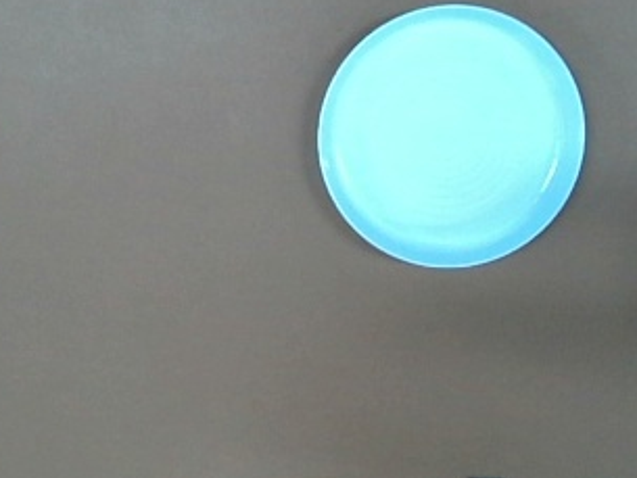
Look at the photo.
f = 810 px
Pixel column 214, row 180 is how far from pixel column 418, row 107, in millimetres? 160 millimetres
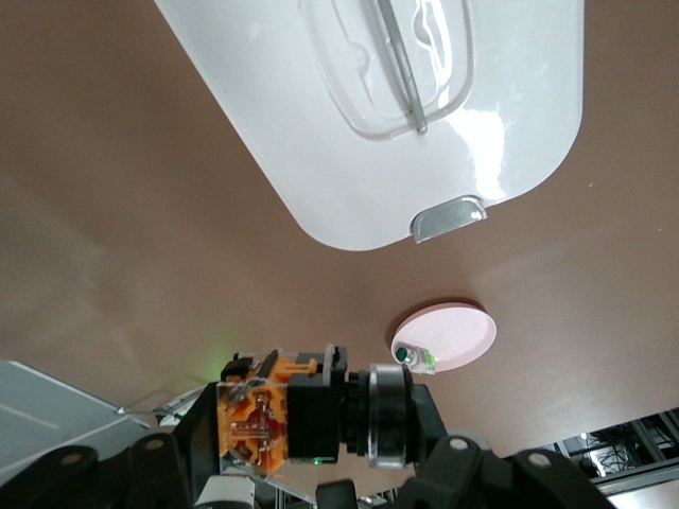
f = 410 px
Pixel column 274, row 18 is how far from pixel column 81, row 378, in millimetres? 737 millimetres
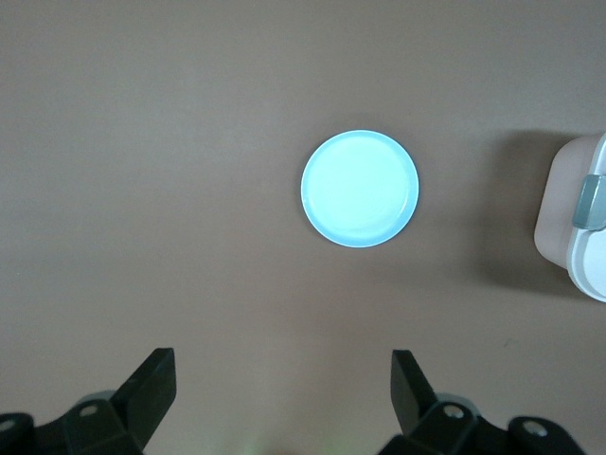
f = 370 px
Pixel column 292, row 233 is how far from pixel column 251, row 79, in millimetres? 258 millimetres
